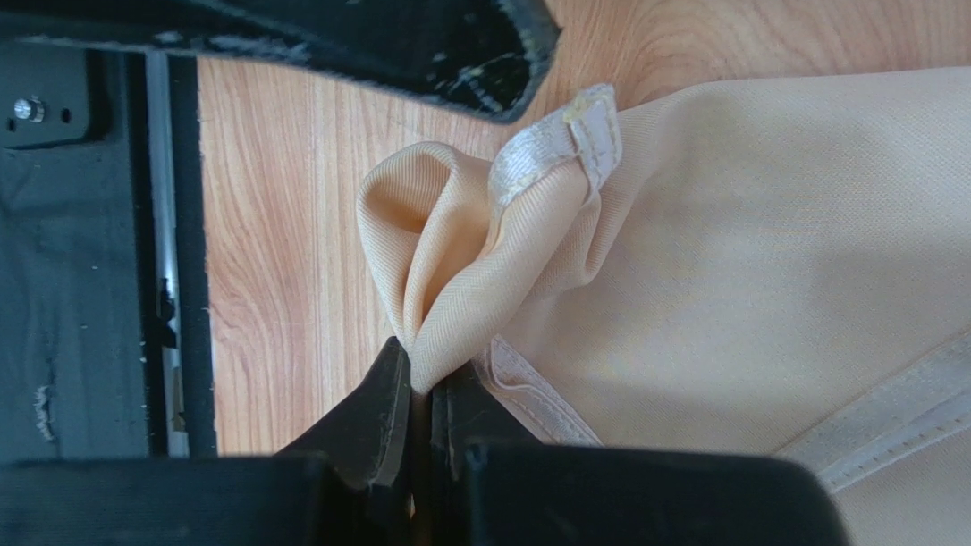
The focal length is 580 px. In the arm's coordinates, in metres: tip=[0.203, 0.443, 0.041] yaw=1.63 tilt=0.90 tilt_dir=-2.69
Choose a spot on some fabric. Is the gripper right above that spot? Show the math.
Fabric: at (725, 301)
Spot straight below the gripper: (458, 335)
Offset right in the picture ≈ 0.070 m
Offset up in the picture ≈ 0.013 m
Picture right, in the arm's axes = (cos(yaw), sin(yaw)) = (cos(1.63), sin(1.63)) = (-0.059, 0.998)
Picture up, in the arm's axes = (-sin(yaw), cos(yaw)) = (-0.998, -0.059)
Move = offset right * picture right + offset up * picture up = 0.070 * (-0.059, 0.998) + 0.013 * (-0.998, -0.059) = (-0.017, 0.069) m
Target = tip + move = (0.203, 0.443) + (-0.017, 0.069) = (0.186, 0.512) m
Length of the move = sqrt((-0.017)^2 + 0.069^2) = 0.071 m
Lined up (within 0.02 m)? 0.071 >= 0.02, so no
